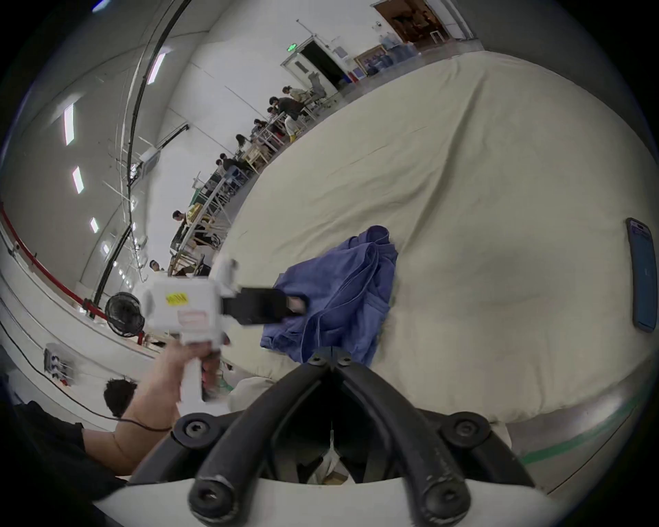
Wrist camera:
Q: In terms of depth, which comes first from the camera: the point at column 463, row 352 or the shirt seen at column 341, row 295?
Options: the point at column 463, row 352 | the shirt seen at column 341, row 295
A: the point at column 463, row 352
Q: Please identify which of the point at column 433, row 139 and the point at column 470, row 163 is nearest the camera.
Options: the point at column 433, row 139 | the point at column 470, row 163
A: the point at column 470, row 163
Q: What's the distance to the point at column 374, row 327 from the camera position?
Options: 25.3 centimeters | 41.2 centimeters | 67.3 centimeters
A: 25.3 centimeters
Q: Please verify whether the lens is less than 16 centimeters from the point at column 439, row 237.
Options: No | Yes
A: No
Q: distance camera the point at column 372, row 271
Options: 94.9 centimeters | 175.8 centimeters | 51.2 centimeters | 27.7 centimeters
A: 27.7 centimeters
